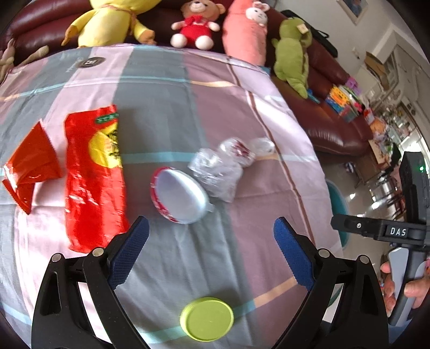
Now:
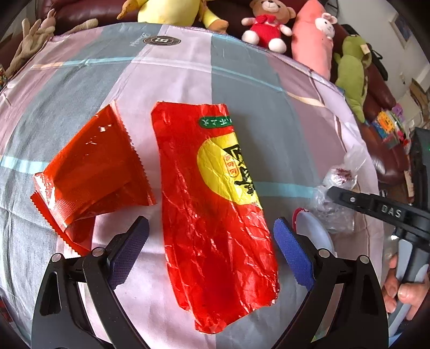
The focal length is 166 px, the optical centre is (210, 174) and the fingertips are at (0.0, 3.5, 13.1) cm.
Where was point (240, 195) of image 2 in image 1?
[111, 162]
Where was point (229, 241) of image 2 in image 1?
[100, 192]
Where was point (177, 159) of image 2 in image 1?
[76, 146]
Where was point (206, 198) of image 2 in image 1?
[91, 167]
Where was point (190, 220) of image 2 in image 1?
[79, 181]
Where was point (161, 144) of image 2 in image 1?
[68, 139]
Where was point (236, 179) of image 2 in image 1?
[110, 152]
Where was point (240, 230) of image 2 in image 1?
[108, 184]
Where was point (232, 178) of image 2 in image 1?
[108, 152]
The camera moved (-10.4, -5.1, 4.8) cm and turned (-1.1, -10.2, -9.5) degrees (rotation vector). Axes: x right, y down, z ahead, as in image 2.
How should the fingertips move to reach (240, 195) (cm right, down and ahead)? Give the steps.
Same point in image 1: (111, 162)
Lens distortion: too large to triangulate
Estimated depth ~ 13.4 cm
Right of the camera = (x - centre x) * depth / focal length = (240 - 210) * 13.4 / 166 = 2.4 cm
Down from the camera = (y - centre y) * depth / focal length = (195 - 174) * 13.4 / 166 = 1.7 cm
Offset = (right, down, depth) - fingertips = (2.4, 1.7, 13.4) - (0.0, 3.5, 13.1) = (2.4, -1.8, 0.3) cm
Between the fingers? maybe
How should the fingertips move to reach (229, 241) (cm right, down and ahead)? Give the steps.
Same point in image 1: (100, 192)
Lens distortion: too large to triangulate
Estimated depth ~ 11.7 cm
Right of the camera ~ 1.4 cm
Down from the camera ~ 5.0 cm
Offset = (right, down, depth) - fingertips = (1.4, 5.0, 11.7) - (0.0, 3.5, 13.1) = (1.4, 1.5, -1.4) cm
Between the fingers? maybe
